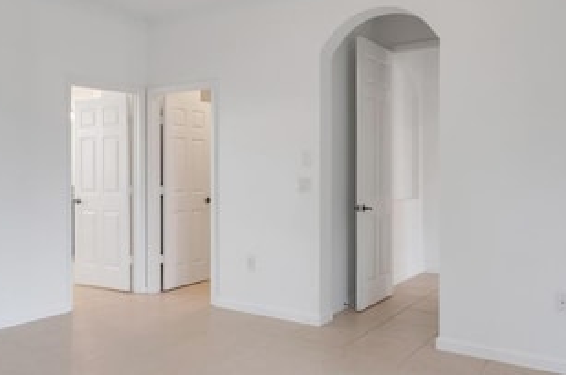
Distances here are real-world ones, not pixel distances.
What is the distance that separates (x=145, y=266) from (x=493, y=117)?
134 inches

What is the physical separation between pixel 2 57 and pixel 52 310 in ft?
6.80

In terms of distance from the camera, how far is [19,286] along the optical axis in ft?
13.3

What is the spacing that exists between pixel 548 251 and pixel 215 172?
264 cm

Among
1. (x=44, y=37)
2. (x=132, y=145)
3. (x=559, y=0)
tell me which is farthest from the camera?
(x=132, y=145)

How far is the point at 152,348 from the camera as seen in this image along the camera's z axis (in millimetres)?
3568

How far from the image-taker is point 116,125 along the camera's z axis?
518cm

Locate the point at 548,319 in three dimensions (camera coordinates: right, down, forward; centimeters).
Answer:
(158, 79, 337)

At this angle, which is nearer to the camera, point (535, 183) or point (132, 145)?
point (535, 183)

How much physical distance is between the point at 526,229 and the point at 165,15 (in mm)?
3526

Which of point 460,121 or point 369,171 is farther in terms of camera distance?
point 369,171

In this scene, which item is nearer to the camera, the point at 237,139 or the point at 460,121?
the point at 460,121

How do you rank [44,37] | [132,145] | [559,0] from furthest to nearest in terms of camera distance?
[132,145], [44,37], [559,0]

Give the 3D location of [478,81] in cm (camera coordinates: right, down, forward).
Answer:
(125, -69, 356)

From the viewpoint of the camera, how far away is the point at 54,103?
4.27 metres

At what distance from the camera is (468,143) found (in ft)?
11.9

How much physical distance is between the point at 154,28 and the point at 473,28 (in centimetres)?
294

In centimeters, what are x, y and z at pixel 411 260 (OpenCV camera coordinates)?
(146, 85, 635)

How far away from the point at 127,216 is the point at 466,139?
3182 millimetres

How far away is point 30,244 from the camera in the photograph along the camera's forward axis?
4.13m

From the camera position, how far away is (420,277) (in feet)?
20.7

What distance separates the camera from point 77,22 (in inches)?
174

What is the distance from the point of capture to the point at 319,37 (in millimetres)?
4188
